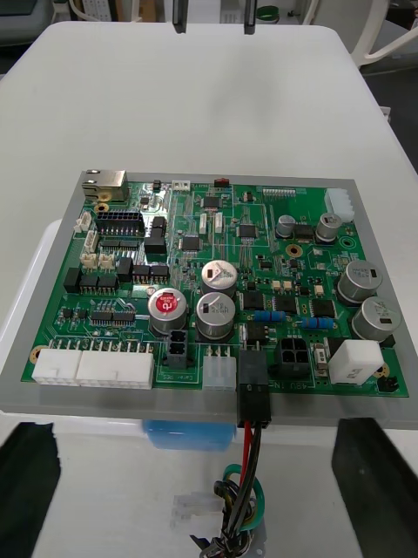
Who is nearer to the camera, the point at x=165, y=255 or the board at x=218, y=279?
board at x=218, y=279
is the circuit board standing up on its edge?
No, it's lying flat.
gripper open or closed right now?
The gripper is open, with its jaws well apart.
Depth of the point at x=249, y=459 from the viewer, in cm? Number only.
13.0
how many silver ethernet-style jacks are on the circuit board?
There is one, at the board's far left corner.
